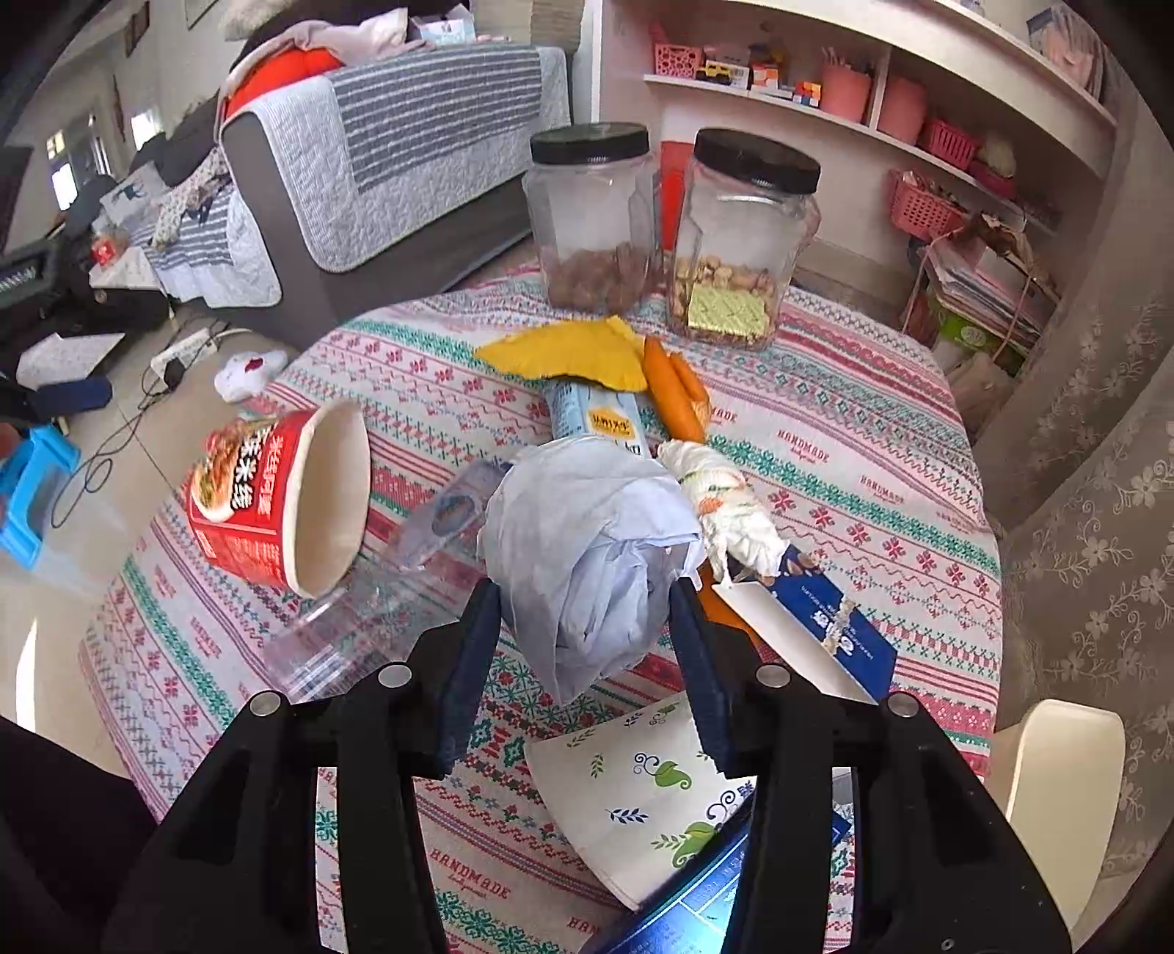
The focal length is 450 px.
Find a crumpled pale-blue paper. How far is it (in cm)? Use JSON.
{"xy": [587, 528], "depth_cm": 11.4}
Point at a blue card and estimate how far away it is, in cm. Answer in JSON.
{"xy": [822, 624], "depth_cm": 17.9}
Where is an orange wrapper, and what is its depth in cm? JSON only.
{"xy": [671, 389], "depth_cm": 26.8}
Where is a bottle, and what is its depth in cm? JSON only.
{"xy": [411, 558], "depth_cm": 23.5}
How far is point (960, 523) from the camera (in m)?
0.251
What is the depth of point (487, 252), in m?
0.867
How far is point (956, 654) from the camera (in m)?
0.192
